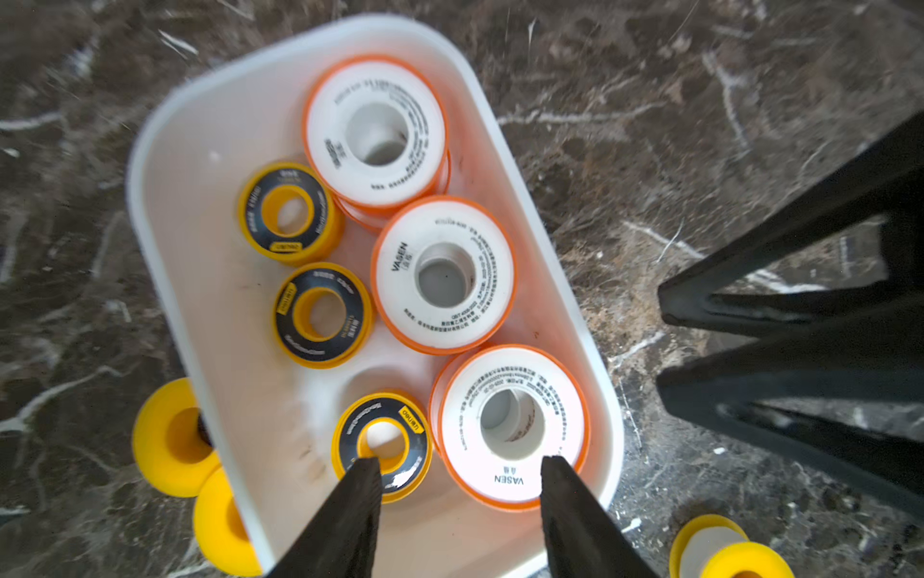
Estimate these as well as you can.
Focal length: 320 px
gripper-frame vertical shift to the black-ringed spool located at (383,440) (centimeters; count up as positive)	-7
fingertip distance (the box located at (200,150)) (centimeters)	18
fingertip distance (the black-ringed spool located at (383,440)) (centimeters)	11
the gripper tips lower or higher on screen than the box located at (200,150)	lower
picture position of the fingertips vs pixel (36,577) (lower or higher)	higher
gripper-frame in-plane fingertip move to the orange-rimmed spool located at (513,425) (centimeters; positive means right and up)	[3, -6]
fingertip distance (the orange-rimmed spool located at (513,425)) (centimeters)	9
